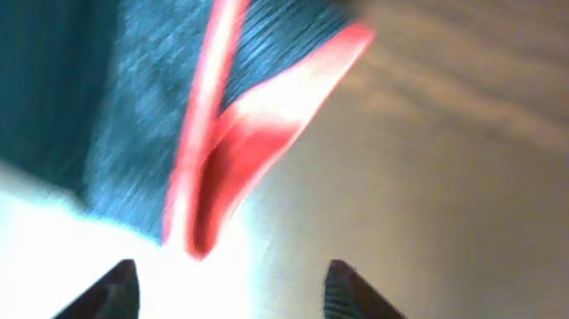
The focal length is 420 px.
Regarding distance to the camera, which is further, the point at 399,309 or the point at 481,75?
the point at 399,309

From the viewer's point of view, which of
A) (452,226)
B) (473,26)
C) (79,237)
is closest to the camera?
(473,26)

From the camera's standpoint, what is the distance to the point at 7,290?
25.3 cm

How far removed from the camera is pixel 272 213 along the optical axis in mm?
250

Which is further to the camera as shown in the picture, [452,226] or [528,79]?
[452,226]

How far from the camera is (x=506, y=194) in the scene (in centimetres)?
26.1

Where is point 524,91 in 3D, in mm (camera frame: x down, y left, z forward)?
(-37, -128, 239)

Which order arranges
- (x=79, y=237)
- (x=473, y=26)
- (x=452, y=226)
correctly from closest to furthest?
(x=473, y=26) < (x=79, y=237) < (x=452, y=226)

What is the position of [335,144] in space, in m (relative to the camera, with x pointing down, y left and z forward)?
(-0.008, -0.028, 0.239)

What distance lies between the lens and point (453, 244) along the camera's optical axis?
0.887ft

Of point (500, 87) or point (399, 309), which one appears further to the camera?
point (399, 309)

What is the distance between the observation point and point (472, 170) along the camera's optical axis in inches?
9.96

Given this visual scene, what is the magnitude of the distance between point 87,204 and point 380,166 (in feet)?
0.560

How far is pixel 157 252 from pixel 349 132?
13.7cm

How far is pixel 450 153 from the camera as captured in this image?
0.248m

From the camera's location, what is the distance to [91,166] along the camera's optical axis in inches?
8.66

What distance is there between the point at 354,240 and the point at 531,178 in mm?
107

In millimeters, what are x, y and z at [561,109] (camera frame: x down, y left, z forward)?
(-28, -150, 245)

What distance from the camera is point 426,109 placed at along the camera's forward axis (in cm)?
23.7

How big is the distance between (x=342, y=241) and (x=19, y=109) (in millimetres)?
203

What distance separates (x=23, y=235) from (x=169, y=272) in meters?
0.093

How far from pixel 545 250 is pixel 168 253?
9.16 inches

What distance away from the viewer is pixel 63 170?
225 mm
